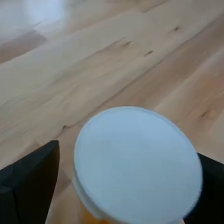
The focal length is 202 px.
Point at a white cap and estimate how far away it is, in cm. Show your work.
Location: (137, 163)
Opposite edges: (74, 165), (201, 165)
Span in pixels = 201 - 74 = 127 px
True span ≈ 4.3 cm
Depth = focal length * true span / span in pixels = 202 * 4.3 / 127 = 6.8 cm
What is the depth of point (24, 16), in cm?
24.5
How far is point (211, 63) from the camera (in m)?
0.23
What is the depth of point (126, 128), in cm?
7.7
